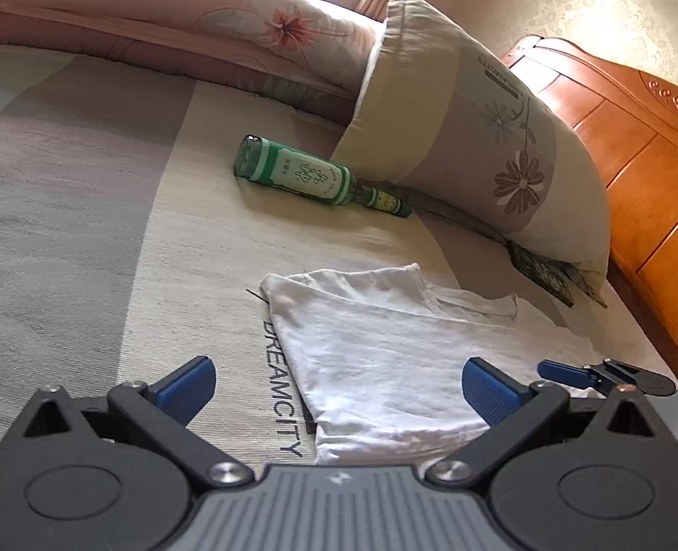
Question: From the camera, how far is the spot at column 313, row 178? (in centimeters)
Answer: Estimated at 42.6 centimeters.

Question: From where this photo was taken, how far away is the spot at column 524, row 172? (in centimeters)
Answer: Somewhere near 55.1 centimeters.

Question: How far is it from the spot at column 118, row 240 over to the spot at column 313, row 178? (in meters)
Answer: I'd say 0.233 meters.

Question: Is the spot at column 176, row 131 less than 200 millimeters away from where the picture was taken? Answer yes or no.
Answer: no

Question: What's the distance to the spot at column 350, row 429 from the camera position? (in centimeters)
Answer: Maybe 23.7 centimeters.

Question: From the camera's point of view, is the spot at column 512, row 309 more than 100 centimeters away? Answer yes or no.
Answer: no

